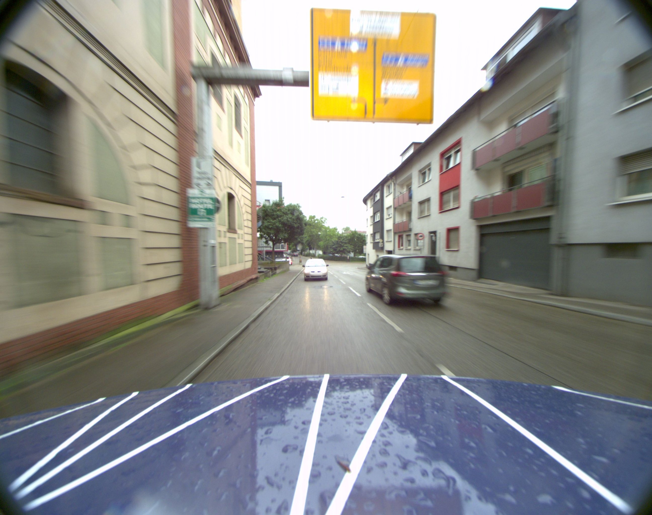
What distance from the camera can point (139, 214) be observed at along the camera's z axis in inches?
191

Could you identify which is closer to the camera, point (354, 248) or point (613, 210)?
point (613, 210)

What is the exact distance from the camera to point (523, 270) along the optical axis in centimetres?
1049

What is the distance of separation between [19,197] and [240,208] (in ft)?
26.7

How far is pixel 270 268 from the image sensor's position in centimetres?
2143

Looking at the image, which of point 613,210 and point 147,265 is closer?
point 147,265

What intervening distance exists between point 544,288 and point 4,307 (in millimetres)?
14630

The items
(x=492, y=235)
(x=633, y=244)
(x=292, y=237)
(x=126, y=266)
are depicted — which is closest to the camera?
(x=126, y=266)

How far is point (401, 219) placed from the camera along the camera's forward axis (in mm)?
25874

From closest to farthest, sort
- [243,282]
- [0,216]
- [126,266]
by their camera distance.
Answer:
[0,216] → [126,266] → [243,282]

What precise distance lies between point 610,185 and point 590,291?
3398 millimetres

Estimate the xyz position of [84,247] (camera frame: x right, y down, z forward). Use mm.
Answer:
(-3929, -202, 3702)

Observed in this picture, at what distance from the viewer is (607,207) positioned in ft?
23.7

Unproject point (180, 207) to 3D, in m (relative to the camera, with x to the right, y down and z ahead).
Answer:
(-4.03, -1.44, 6.30)

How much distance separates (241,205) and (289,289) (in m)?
4.93

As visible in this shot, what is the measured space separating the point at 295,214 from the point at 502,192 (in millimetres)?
18681

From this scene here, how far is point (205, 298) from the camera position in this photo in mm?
7728

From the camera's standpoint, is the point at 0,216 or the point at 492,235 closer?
the point at 0,216

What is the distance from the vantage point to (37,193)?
3345 mm

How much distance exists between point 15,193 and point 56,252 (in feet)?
2.89

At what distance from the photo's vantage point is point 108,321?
13.4ft

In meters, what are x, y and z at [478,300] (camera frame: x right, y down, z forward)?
(5.87, 1.57, 8.91)

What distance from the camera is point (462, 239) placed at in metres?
14.3
